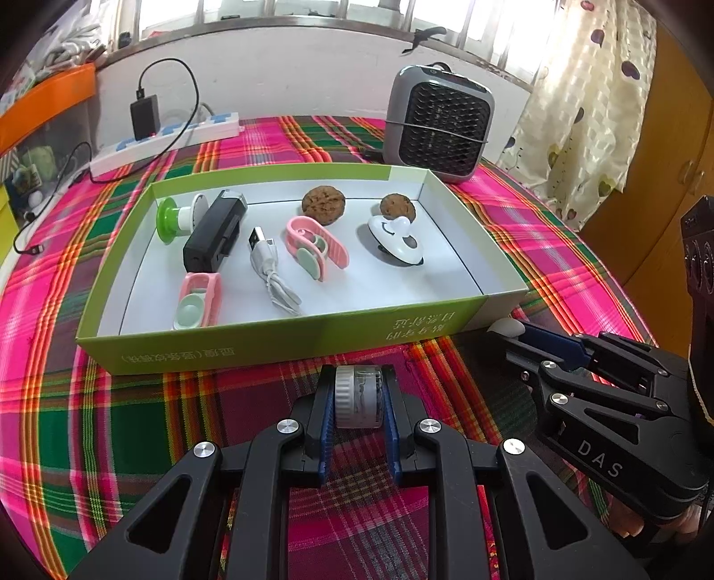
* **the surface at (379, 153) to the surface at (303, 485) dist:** 0.34 m
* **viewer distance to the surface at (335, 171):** 0.20 m
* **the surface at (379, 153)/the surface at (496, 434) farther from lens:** the surface at (379, 153)
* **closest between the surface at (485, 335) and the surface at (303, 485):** the surface at (303, 485)
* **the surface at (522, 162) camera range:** 0.61 m
